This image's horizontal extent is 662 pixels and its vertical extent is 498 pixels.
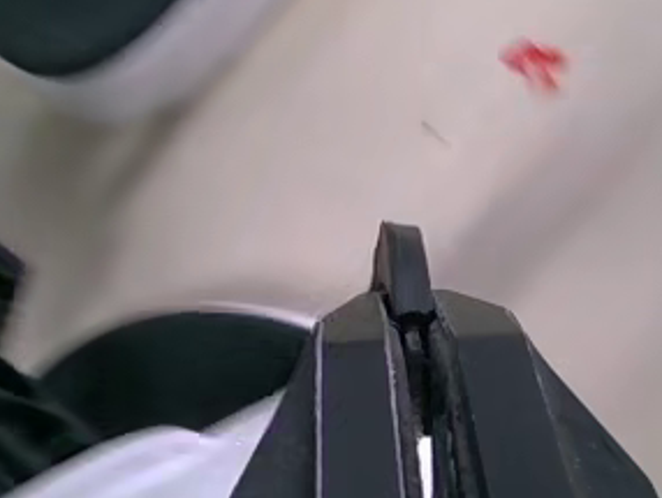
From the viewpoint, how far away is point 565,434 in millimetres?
72

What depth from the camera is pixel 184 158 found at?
206 millimetres

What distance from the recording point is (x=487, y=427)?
0.071 metres

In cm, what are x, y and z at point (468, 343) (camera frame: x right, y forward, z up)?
(1.2, 8.1, -0.9)

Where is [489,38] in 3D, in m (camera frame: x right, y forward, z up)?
(0.032, 0.181, 0.042)

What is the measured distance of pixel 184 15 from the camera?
7.43 inches

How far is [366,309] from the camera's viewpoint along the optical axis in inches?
3.66

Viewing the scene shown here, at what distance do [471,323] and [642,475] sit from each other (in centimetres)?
2.2

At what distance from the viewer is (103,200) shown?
0.211 meters

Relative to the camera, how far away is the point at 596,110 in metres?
0.164

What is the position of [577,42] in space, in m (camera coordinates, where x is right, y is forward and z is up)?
(0.047, 0.171, 0.039)

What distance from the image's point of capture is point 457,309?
0.090 metres

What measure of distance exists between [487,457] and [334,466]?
12mm

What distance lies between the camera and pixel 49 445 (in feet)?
0.489
